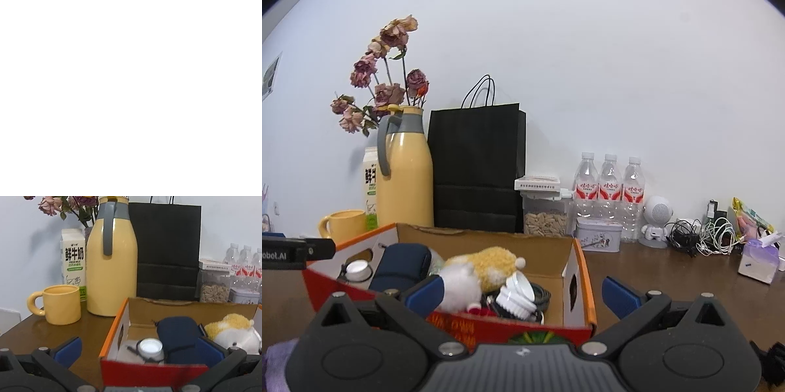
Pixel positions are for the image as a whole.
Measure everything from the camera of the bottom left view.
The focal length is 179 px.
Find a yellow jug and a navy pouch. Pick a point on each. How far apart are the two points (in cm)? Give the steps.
Yellow jug: pixel (111, 258), depth ≈ 41.3 cm
Navy pouch: pixel (177, 332), depth ≈ 26.0 cm
Offset in the image plane ≈ 18.7 cm
Depth offset = 41.3 - 26.0 = 15.3 cm
Total distance = sqrt(offset in the image plane^2 + depth offset^2) = sqrt(18.7^2 + 15.3^2) = 24.2 cm
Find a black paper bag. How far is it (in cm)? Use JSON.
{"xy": [168, 249], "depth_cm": 54.1}
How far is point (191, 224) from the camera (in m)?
0.51
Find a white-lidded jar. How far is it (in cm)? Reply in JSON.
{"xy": [151, 347], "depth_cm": 22.9}
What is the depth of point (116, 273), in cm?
42.8
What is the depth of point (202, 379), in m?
0.07
